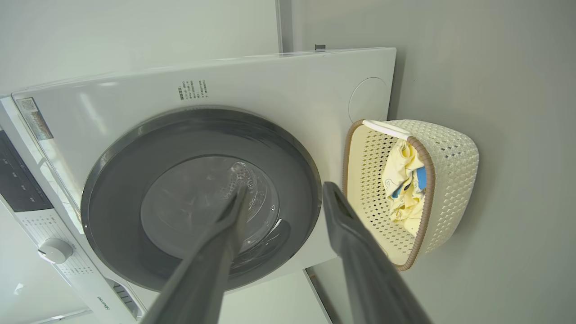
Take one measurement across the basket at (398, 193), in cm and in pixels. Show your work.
Real span: about 25.2 cm
Endpoints: (343, 184), (466, 205)
Apparent span = sqrt((466 - 343)^2 + (205 - 184)^2) = 125 px
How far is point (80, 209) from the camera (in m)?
0.371
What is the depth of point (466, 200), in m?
0.389
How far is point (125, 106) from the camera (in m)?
0.356
